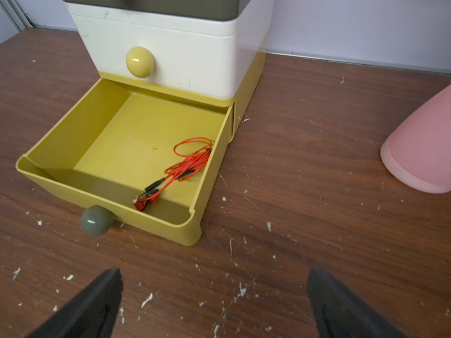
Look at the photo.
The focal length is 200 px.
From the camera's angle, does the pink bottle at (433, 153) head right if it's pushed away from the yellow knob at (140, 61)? Yes.
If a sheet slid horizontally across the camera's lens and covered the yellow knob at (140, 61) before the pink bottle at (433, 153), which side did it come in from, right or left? Left.
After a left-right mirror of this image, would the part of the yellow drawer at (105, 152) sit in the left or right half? Right.
